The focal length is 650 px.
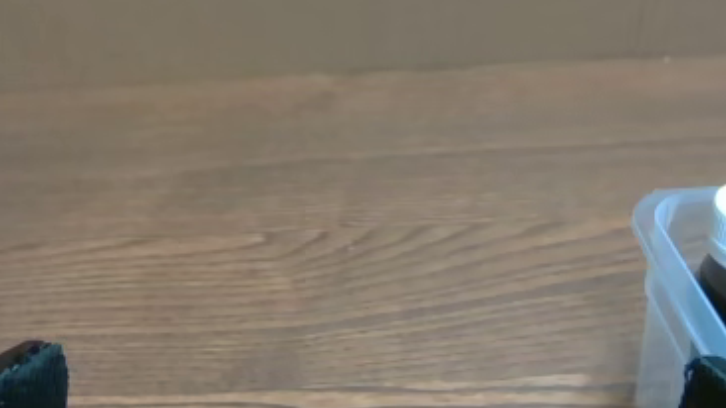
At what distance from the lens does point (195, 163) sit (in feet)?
1.60

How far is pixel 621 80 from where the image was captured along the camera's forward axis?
0.55 m

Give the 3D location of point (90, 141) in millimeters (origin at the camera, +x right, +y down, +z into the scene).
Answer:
(-224, -52, 529)

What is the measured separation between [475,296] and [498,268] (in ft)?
0.09

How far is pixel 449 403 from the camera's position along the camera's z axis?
29.4 centimetres

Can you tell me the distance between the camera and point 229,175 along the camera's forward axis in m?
0.47

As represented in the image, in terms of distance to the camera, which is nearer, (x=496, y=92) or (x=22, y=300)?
(x=22, y=300)

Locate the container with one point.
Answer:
(667, 313)

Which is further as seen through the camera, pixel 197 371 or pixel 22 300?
pixel 22 300

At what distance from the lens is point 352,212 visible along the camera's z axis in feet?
1.38

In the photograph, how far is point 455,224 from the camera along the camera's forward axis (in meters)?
0.40

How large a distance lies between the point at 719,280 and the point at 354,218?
0.767ft

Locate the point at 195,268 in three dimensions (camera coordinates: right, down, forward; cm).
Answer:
(-9.8, 3.7, 38.5)

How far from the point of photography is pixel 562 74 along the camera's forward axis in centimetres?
57.3

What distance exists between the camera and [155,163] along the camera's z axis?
19.40 inches

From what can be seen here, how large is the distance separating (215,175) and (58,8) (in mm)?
256

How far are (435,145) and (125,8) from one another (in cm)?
31.7

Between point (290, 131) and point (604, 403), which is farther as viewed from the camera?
point (290, 131)
